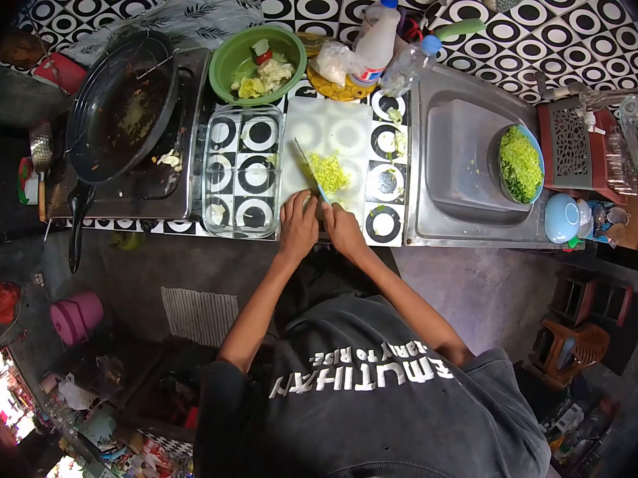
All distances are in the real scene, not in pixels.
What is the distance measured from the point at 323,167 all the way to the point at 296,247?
18.9 centimetres

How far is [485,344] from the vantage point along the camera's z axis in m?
1.59

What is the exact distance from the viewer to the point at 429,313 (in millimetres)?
375

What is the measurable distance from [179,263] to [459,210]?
4.809ft

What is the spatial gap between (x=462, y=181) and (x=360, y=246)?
12.79 inches

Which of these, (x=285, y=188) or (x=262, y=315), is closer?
(x=262, y=315)

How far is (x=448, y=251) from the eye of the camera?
1438mm

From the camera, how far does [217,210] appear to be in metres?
0.53

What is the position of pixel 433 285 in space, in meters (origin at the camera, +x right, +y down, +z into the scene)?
(0.752, 0.314, 1.483)

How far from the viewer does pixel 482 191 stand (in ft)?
1.76

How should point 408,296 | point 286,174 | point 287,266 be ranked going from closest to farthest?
1. point 408,296
2. point 287,266
3. point 286,174

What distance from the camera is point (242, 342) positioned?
38.1cm

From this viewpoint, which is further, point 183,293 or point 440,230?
point 183,293

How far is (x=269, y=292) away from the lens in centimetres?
45.2

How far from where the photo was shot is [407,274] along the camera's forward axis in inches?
56.57

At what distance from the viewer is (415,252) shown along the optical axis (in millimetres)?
1421

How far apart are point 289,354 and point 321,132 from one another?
1.501 feet

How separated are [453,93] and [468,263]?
129.4cm

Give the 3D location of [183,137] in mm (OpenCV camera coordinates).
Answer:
(-270, -197, 401)

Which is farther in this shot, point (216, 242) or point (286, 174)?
point (216, 242)

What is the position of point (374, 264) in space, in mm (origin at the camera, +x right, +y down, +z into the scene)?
(101, 47, 435)

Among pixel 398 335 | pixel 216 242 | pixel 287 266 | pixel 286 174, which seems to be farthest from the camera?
pixel 216 242

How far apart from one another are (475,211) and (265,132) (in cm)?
64.8
